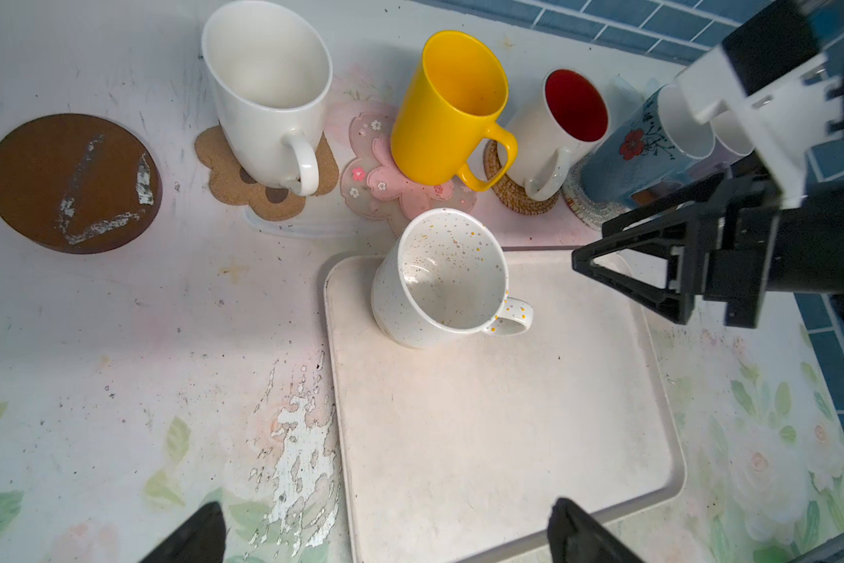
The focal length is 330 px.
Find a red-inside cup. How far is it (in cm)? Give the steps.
Location: (559, 133)
Opposite edges: (524, 107), (581, 159)
Size in the image = √((581 - 524)² + (159 - 107)²) = 77 px
Real size ≈ 7.5 cm
Distance = focal length · real size / size in the image = 330 · 7.5 / 77 = 32.1 cm
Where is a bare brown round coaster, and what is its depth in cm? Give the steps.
Location: (73, 182)
Opposite edges: (66, 253), (80, 114)
Size in the image = √((80 - 66)² + (253 - 114)²) = 140 px
Real size ≈ 11.1 cm
Distance = focal length · real size / size in the image = 330 · 11.1 / 140 = 26.2 cm
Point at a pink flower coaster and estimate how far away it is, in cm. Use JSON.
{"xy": [385, 189], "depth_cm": 34.5}
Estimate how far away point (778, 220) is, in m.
0.170
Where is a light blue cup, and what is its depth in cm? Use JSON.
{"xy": [631, 164], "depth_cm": 35.5}
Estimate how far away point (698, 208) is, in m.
0.189
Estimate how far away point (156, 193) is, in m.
0.272
